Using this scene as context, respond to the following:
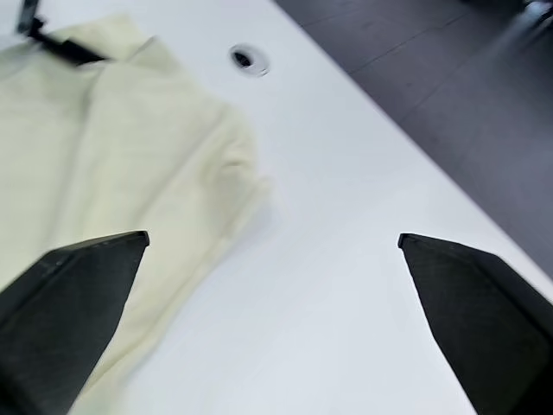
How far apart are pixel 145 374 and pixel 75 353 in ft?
0.486

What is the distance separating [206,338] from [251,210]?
4.94 inches

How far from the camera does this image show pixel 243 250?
0.250 meters

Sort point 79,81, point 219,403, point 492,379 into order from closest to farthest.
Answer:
point 492,379 < point 219,403 < point 79,81

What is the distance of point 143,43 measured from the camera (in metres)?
0.318

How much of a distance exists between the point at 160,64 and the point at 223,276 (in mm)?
265

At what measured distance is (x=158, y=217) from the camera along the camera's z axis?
0.769 ft

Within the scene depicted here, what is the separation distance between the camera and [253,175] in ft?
0.954

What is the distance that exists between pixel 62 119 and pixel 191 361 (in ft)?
0.801

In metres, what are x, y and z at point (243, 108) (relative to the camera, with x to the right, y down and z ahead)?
(-0.041, -0.142, 0.330)

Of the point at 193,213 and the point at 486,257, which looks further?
the point at 193,213

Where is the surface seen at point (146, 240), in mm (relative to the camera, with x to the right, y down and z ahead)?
(-49, 7, 100)

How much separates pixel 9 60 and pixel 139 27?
0.147 meters

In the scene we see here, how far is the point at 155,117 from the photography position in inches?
10.99

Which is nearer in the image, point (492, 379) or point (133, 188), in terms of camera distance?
point (492, 379)

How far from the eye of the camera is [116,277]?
0.081 m

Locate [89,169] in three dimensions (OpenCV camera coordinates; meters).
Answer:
(-0.164, -0.046, 0.231)

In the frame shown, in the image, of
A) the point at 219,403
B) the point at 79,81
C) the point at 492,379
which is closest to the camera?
the point at 492,379

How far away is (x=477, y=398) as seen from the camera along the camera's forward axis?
0.062 m

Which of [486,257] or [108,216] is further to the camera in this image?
[108,216]

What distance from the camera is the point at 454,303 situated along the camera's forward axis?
7.1cm

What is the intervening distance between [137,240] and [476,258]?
103 millimetres

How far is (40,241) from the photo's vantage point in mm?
197
